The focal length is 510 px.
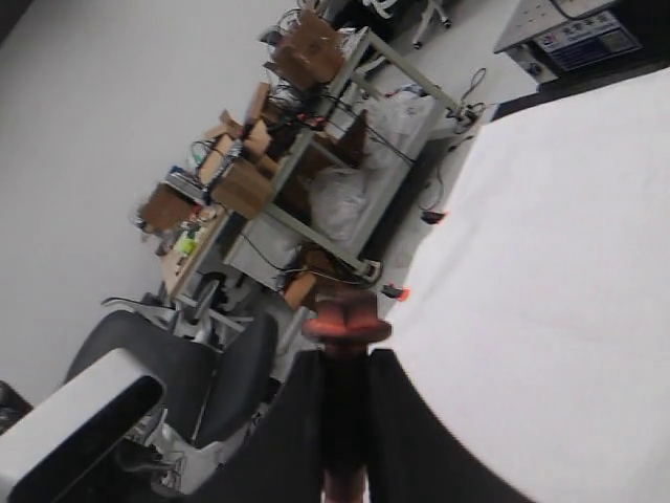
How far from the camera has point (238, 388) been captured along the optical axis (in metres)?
2.017

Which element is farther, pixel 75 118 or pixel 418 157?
pixel 75 118

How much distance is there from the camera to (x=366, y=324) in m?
0.108

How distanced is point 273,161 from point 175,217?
0.946 metres

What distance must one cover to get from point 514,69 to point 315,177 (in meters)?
1.312

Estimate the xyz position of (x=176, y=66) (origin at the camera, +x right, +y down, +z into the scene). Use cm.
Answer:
(-117.7, -116.6, 371.1)

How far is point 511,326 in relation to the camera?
0.502 metres

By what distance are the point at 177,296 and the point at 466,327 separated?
250.7cm

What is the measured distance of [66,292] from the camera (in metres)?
3.533

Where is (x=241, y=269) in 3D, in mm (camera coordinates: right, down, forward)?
(-586, 239, 3040)

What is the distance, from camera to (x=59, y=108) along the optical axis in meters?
3.490

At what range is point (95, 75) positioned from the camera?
355.5cm

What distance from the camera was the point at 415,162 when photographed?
285.8 cm

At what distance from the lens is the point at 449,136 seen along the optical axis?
8.794 ft

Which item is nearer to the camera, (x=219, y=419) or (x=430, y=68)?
(x=219, y=419)

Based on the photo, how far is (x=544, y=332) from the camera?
0.464 m

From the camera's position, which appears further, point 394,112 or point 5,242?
point 5,242

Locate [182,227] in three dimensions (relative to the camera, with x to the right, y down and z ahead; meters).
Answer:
(-0.998, -0.009, 3.261)

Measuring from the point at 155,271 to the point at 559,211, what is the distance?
3554mm

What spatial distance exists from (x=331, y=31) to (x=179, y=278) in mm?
1518

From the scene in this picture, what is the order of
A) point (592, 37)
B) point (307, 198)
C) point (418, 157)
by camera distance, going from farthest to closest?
point (307, 198)
point (418, 157)
point (592, 37)

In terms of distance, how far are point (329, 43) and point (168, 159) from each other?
1.803m

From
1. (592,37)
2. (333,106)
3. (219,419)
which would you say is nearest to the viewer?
(592,37)
